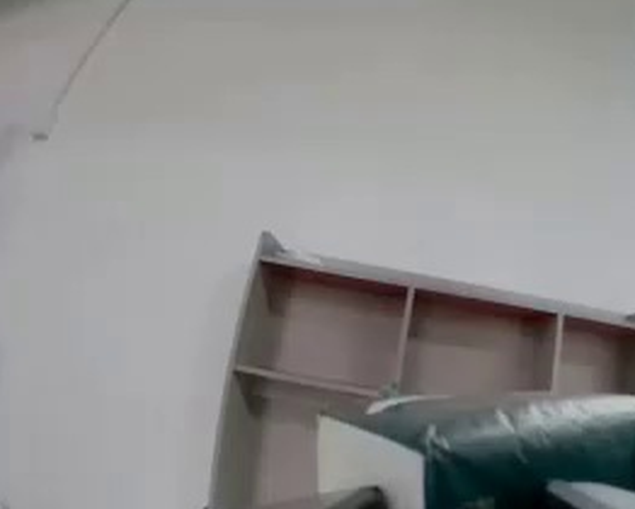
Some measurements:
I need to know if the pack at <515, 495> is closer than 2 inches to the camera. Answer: No
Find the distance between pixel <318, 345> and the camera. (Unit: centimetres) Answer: ~80.5 centimetres
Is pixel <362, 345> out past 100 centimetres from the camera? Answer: No
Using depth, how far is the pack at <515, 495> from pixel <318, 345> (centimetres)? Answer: ~73.3 centimetres
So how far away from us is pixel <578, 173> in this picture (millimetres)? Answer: ~823 millimetres
